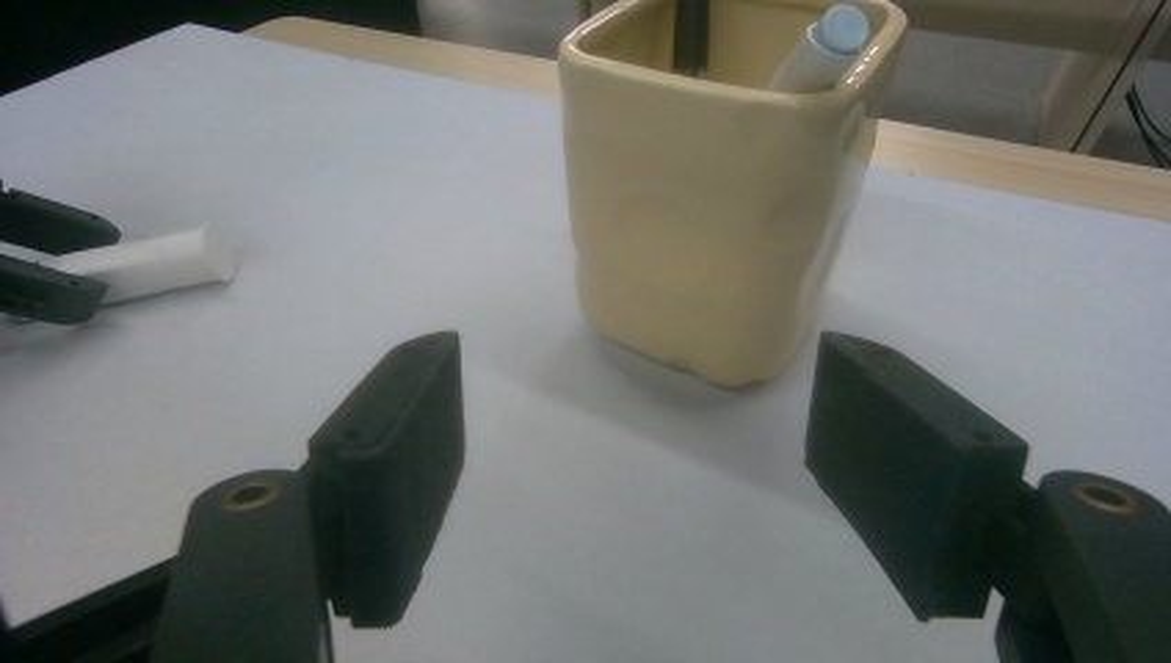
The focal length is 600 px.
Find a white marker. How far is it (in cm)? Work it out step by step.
Position in the image: (827, 48)
Edge pixels: (801, 38), (845, 71)
Size in pixels = sqrt((845 - 801)**2 + (71 - 38)**2) = 55 px
Physical size ~ 1.2 cm
Distance from the camera = focal length * physical size / size in pixels = 600 * 1.2 / 55 = 13.1 cm
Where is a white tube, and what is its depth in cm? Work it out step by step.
Position in the image: (164, 263)
Edge pixels: (136, 242), (146, 294)
Size in pixels = sqrt((146 - 136)**2 + (294 - 242)**2) = 53 px
Physical size ~ 2.3 cm
Distance from the camera = focal length * physical size / size in pixels = 600 * 2.3 / 53 = 26.0 cm
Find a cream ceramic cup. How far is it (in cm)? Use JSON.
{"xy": [716, 164], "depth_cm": 15.3}
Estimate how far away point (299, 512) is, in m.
0.06
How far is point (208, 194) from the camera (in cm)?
33.2
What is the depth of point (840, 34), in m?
0.13
